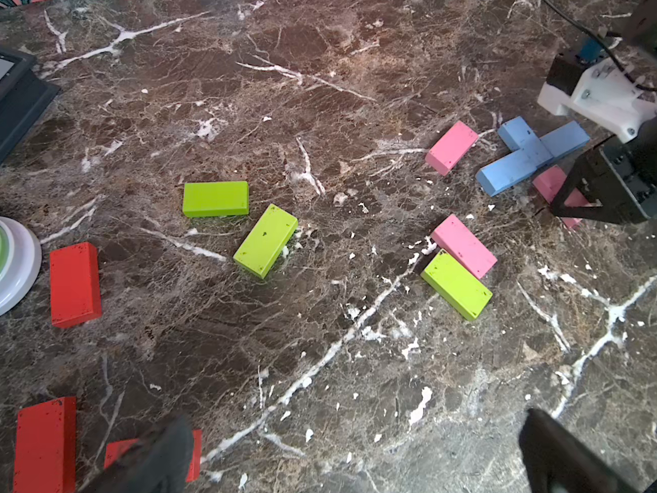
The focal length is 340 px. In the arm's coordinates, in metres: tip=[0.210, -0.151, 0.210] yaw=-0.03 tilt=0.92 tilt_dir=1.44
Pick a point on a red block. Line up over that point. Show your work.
Red block: at (44, 481)
Where the gripper would land: (324, 415)
Offset right in the picture ≈ -0.188 m
Offset up in the picture ≈ -0.037 m
Picture right, in the arm's axes = (cos(yaw), sin(yaw)) = (cos(-0.03), sin(-0.03)) = (1.000, -0.030)
Picture up, in the arm's axes = (-sin(yaw), cos(yaw)) = (0.030, 1.000)
Move = offset right × picture right + offset up × picture up = -0.188 × (1.000, -0.030) + (-0.037) × (0.030, 1.000) = (-0.189, -0.031) m
New position = tip + move = (0.210, -0.151) + (-0.189, -0.031) = (0.021, -0.182) m
Length of the move = √((-0.189)² + (-0.031)²) = 0.192 m
Lined up already (within 0.02 m)? 0.192 ≥ 0.02, so no
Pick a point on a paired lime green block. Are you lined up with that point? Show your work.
Paired lime green block: at (446, 274)
Where the gripper would land: (324, 415)
Offset right in the picture ≈ 0.108 m
Offset up in the picture ≈ 0.109 m
Picture right, in the arm's axes = (cos(yaw), sin(yaw)) = (cos(-0.03), sin(-0.03)) = (1.000, -0.030)
Picture up, in the arm's axes = (-sin(yaw), cos(yaw)) = (0.030, 1.000)
Move = offset right × picture right + offset up × picture up = 0.108 × (1.000, -0.030) + 0.109 × (0.030, 1.000) = (0.111, 0.106) m
New position = tip + move = (0.210, -0.151) + (0.111, 0.106) = (0.321, -0.045) m
Length of the move = √(0.111² + 0.106²) = 0.153 m
Lined up (within 0.02 m)? 0.153 ≥ 0.02, so no
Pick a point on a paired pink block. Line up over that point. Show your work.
Paired pink block: at (459, 137)
Where the gripper would land: (324, 415)
Offset right in the picture ≈ 0.141 m
Offset up in the picture ≈ 0.260 m
Picture right, in the arm's axes = (cos(yaw), sin(yaw)) = (cos(-0.03), sin(-0.03)) = (1.000, -0.030)
Picture up, in the arm's axes = (-sin(yaw), cos(yaw)) = (0.030, 1.000)
Move = offset right × picture right + offset up × picture up = 0.141 × (1.000, -0.030) + 0.260 × (0.030, 1.000) = (0.149, 0.256) m
New position = tip + move = (0.210, -0.151) + (0.149, 0.256) = (0.359, 0.105) m
Length of the move = √(0.149² + 0.256²) = 0.296 m
Lined up already (within 0.02 m)? 0.296 ≥ 0.02, so no
